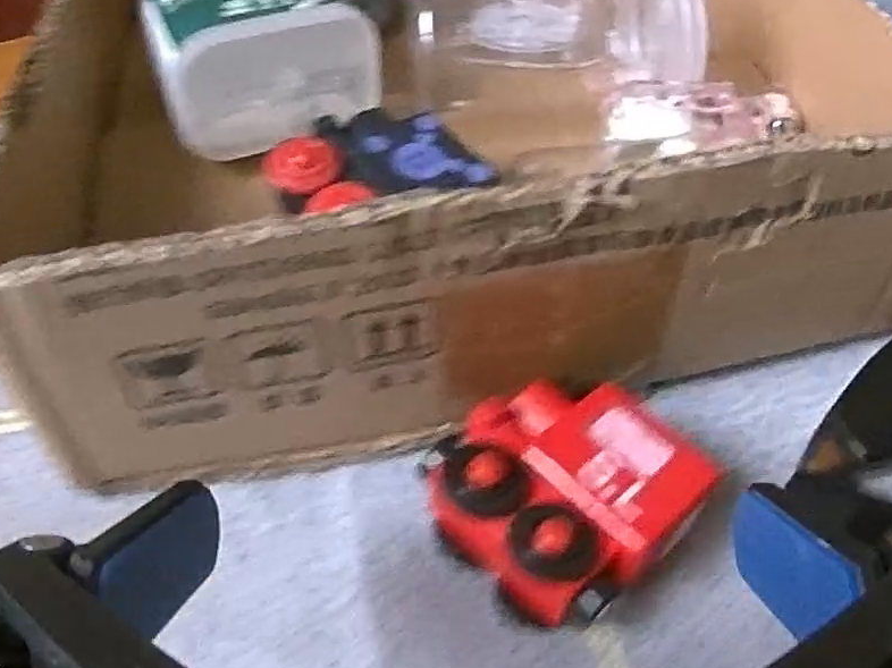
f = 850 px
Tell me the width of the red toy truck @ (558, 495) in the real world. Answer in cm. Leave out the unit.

5.2

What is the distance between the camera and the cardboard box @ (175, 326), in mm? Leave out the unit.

158

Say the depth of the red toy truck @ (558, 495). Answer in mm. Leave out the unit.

174

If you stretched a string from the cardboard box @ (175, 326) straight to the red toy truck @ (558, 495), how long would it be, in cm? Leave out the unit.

8.6

